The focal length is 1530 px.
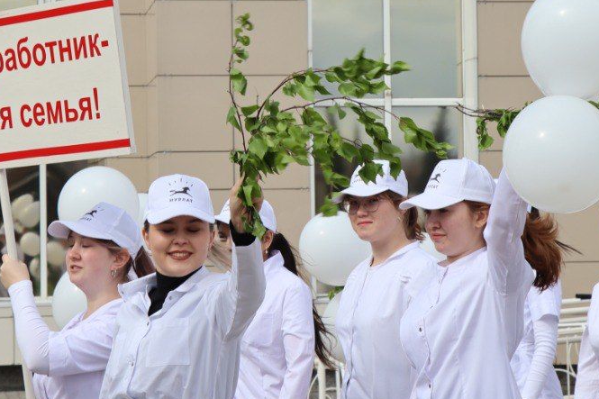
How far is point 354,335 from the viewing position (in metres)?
6.63

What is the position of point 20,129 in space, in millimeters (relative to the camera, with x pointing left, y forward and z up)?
(945, 5179, 238)

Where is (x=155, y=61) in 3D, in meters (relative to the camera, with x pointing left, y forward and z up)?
(1.41, 14.90, 1.34)

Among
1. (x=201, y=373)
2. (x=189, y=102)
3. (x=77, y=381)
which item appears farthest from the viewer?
(x=189, y=102)

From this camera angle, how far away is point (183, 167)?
48.6 feet

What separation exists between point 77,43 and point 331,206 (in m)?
1.32

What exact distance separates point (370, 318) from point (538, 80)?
184 centimetres

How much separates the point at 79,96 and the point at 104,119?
12 centimetres

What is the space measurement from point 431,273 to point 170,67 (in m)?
8.75

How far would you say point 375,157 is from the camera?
407 cm

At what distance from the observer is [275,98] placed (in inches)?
544

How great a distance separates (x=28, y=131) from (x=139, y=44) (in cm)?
1066

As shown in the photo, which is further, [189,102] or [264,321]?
[189,102]

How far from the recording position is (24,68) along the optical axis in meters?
5.15

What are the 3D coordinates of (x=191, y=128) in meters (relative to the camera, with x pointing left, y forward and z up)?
(1.05, 14.86, 0.69)

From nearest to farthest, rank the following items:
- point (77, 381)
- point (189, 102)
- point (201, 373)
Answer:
point (201, 373)
point (77, 381)
point (189, 102)

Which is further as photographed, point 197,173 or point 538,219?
point 197,173

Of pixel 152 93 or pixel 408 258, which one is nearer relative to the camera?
pixel 408 258

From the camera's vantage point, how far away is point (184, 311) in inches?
198

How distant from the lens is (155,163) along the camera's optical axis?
15038mm

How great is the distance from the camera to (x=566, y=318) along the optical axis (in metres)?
13.8

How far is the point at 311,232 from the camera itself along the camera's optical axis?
834 cm

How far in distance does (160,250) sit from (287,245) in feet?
6.96
